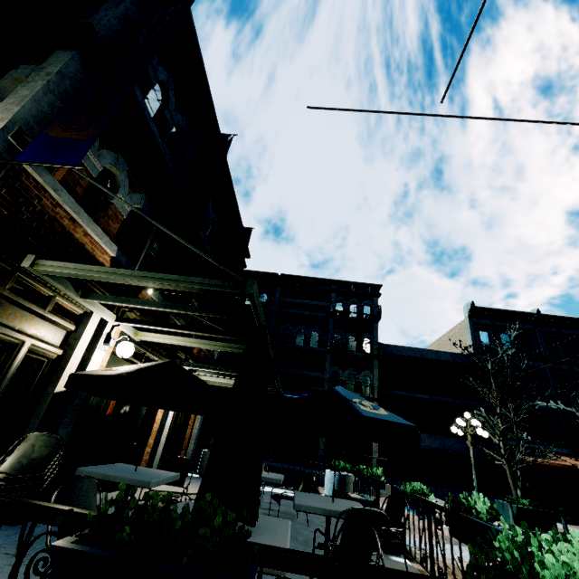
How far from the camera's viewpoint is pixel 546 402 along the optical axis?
20.4 meters

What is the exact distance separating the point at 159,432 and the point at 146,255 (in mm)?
5101

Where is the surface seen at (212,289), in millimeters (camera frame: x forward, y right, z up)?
(3545, -947, 6)

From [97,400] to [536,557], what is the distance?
22.2 ft

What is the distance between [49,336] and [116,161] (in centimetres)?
324

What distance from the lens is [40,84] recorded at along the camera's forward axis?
3.70 m

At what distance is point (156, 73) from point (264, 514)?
10.2 meters

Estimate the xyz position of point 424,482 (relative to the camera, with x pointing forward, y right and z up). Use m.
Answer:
(17.61, 8.23, -11.75)

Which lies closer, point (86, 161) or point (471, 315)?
point (86, 161)

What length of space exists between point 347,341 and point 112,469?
53.5ft

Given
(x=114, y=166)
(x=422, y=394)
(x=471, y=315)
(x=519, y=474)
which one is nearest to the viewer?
(x=114, y=166)

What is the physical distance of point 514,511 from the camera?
35.5ft

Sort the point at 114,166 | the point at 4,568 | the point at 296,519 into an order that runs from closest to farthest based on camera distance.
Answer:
the point at 4,568, the point at 114,166, the point at 296,519

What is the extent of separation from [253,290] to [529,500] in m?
14.7

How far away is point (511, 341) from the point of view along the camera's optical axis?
74.4ft

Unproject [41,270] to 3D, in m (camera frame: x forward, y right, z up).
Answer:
(3.77, -3.24, 0.24)

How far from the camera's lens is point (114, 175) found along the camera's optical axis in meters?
5.45

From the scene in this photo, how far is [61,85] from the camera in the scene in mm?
3941

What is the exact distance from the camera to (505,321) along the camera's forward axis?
76.5 ft

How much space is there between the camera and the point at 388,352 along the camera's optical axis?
21141mm

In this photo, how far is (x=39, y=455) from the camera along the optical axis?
3623 millimetres

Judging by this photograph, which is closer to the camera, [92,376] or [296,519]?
[92,376]

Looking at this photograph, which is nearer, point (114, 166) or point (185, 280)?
point (185, 280)
